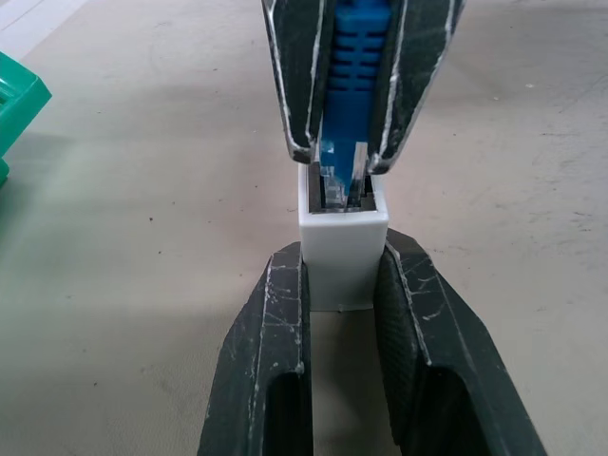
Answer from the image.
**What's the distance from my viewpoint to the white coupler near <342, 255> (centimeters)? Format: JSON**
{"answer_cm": 8}

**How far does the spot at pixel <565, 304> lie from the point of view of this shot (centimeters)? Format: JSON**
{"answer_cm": 9}

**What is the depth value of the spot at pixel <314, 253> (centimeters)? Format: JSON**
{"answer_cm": 8}

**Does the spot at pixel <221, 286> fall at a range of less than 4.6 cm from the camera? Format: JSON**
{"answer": false}

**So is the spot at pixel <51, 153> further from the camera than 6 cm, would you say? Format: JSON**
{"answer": true}

